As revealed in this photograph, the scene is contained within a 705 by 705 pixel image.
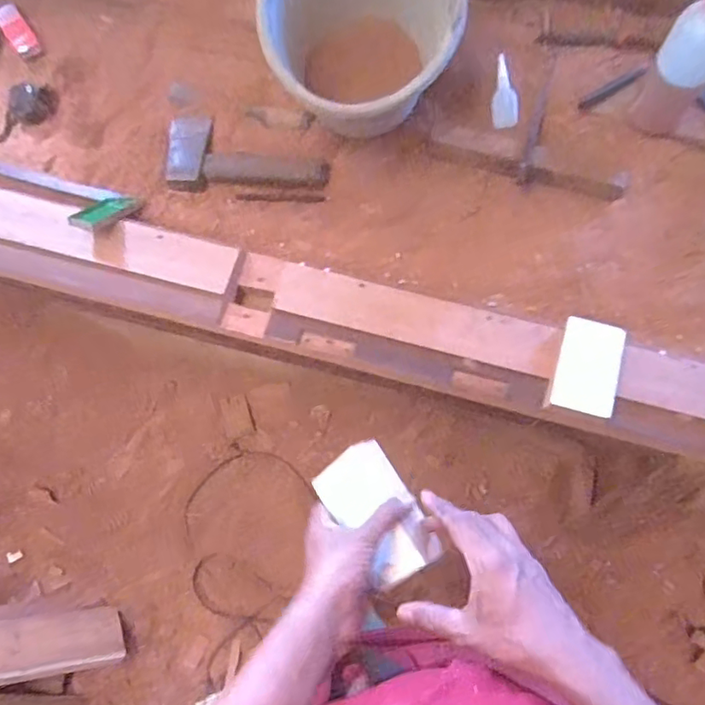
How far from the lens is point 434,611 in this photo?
16.89 inches

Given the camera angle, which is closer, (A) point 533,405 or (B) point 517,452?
(A) point 533,405

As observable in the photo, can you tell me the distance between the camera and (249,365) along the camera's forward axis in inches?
64.36

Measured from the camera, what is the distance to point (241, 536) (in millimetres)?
1489

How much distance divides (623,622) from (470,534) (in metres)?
1.211

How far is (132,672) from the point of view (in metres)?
1.363

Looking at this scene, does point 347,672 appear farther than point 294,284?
No

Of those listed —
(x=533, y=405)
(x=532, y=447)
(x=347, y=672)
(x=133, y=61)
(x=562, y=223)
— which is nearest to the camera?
(x=347, y=672)

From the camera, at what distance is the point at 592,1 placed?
3.176ft

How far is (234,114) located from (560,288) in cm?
55.5

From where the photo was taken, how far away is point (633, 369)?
0.743 meters

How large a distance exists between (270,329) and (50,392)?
1.153 m

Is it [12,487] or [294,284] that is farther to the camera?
[12,487]

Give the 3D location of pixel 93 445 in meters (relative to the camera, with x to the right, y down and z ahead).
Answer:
(-0.720, 0.268, 1.603)

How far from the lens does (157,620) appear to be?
1.393 m

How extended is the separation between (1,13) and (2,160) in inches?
12.02

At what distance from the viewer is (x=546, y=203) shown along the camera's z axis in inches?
33.48

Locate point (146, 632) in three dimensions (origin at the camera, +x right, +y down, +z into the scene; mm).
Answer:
(-519, 708, 1390)

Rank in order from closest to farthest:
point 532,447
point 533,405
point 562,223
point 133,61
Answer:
point 533,405
point 562,223
point 133,61
point 532,447

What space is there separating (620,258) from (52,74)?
0.992 m

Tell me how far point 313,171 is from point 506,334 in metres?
0.379

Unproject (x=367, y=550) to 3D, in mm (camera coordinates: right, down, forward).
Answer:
(12, 163, 456)

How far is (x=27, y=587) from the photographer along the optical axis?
1434 millimetres
